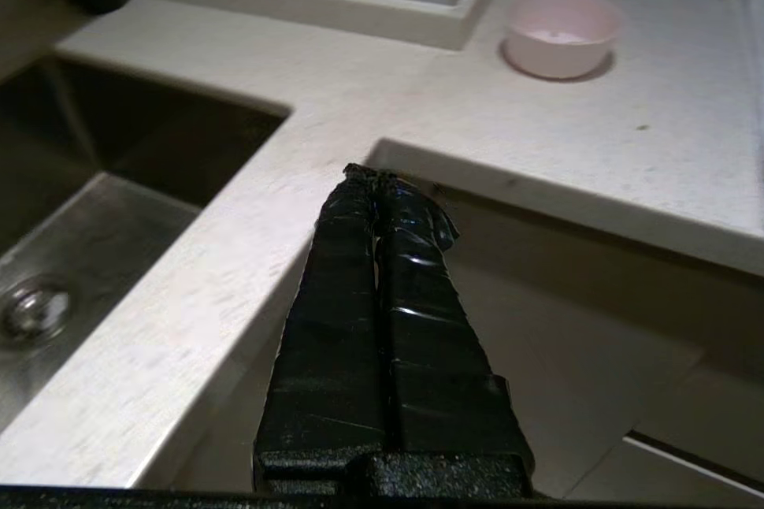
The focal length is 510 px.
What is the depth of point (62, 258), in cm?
70.0
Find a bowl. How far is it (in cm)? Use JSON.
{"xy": [566, 23], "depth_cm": 57.0}
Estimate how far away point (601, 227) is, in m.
0.436
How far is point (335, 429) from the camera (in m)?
0.070
